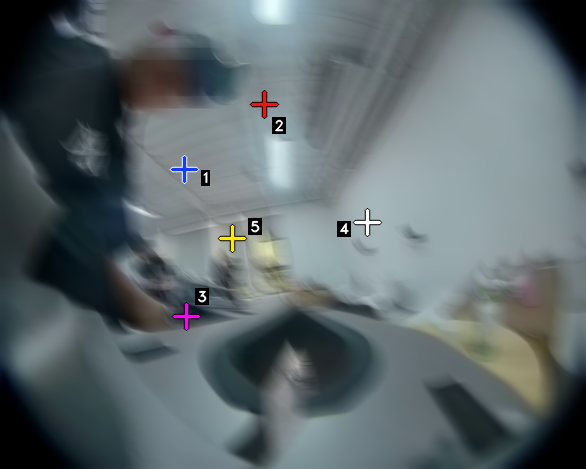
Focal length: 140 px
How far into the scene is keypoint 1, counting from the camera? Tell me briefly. I'd say 1.8 m.
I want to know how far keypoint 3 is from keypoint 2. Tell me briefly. Best guess: 1.8 m.
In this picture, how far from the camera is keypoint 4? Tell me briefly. Approximately 2.0 m.
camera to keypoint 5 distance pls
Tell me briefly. Keypoint 5 sits about 3.2 m away.
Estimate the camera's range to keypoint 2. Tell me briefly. The camera is 1.2 m from keypoint 2.
